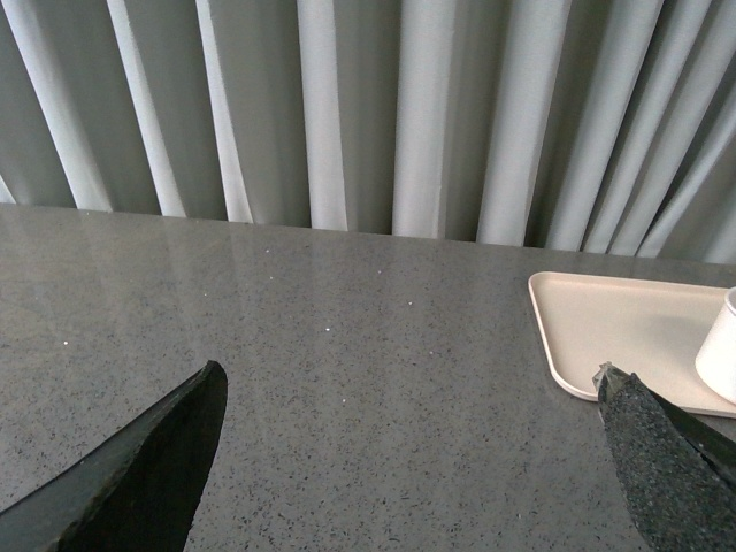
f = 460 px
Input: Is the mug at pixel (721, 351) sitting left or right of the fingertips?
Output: Right
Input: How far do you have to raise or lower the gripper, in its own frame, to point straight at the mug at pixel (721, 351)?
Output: Down 182 millimeters
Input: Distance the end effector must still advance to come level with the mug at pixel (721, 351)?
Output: 238 millimeters
